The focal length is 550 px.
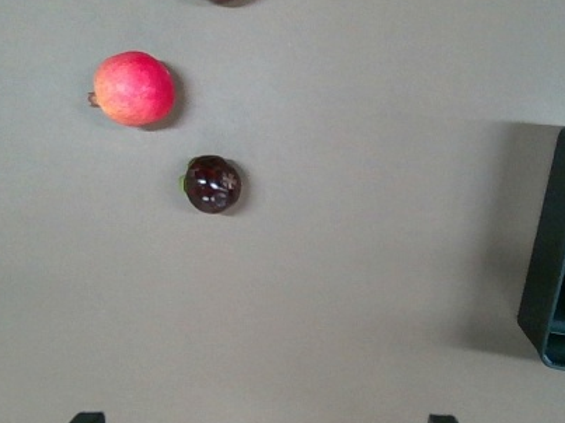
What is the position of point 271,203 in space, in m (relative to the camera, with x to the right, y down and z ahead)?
(-0.012, -0.008, 0.604)

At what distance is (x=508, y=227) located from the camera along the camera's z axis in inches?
22.77

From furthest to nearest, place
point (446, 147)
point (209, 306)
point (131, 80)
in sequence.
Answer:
point (209, 306)
point (446, 147)
point (131, 80)

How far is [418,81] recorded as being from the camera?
57.7 cm

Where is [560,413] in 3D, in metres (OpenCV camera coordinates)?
(0.311, 0.227, 0.585)

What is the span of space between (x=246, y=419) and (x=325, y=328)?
0.476ft

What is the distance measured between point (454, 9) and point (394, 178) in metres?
0.186

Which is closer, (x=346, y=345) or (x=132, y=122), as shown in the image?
(x=132, y=122)

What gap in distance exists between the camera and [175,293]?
623 mm

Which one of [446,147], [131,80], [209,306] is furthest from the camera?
[209,306]

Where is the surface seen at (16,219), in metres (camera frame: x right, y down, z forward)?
(-0.308, 0.009, 0.636)

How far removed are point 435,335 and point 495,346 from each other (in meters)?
0.068

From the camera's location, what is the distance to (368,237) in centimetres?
59.5

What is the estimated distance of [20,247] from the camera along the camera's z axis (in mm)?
638

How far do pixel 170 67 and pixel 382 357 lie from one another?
0.399 metres

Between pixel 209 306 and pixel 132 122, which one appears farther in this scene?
pixel 209 306

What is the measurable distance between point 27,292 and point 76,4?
331mm

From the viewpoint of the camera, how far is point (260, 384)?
620mm

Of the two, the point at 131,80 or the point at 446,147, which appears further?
the point at 446,147

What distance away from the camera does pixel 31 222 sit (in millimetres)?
635

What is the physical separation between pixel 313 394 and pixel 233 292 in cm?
14.9

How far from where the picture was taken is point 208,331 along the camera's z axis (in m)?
0.622

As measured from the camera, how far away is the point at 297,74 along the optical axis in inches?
23.27
